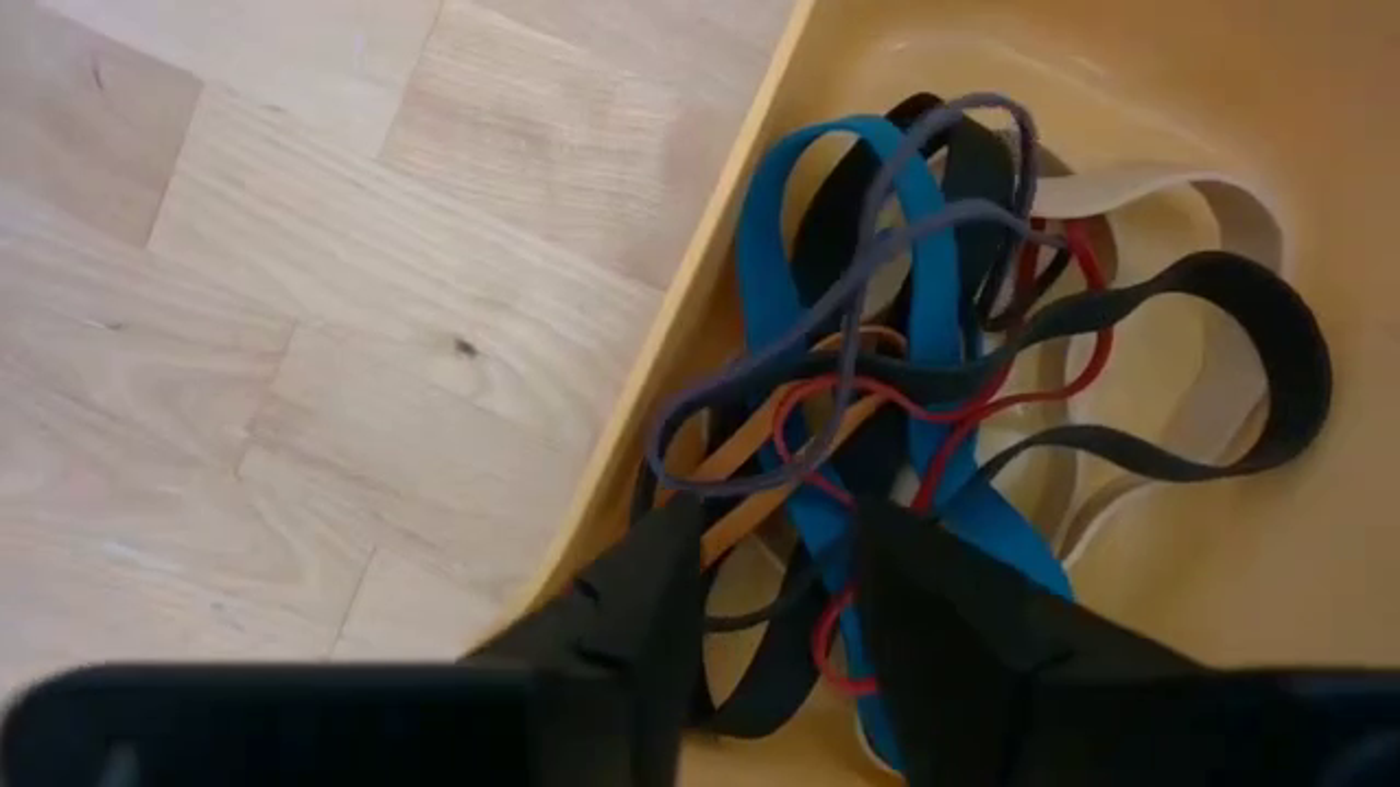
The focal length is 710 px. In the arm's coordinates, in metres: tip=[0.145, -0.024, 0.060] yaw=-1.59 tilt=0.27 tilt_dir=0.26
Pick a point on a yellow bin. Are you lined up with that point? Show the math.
Yellow bin: pixel (1241, 86)
Where the gripper would land: (769, 471)
Gap right in the image ≈ 0.099 m
Gap up in the image ≈ 0.081 m
Image right, in the arm's axes = (cos(yaw), sin(yaw)) = (cos(-1.59), sin(-1.59)) = (-0.019, -1.000)
Image up, in the arm's axes = (-sin(yaw), cos(yaw)) = (1.000, -0.019)
Move = gap right × image right + gap up × image up = 0.099 × (-0.019, -1.000) + 0.081 × (1.000, -0.019) = (0.079, -0.101) m
Target = tip + move = (0.145, -0.024) + (0.079, -0.101) = (0.224, -0.125) m
Distance to move = √(0.079² + (-0.101)²) = 0.128 m
Lined up (within 0.02 m)? 0.128 ≥ 0.02, so no
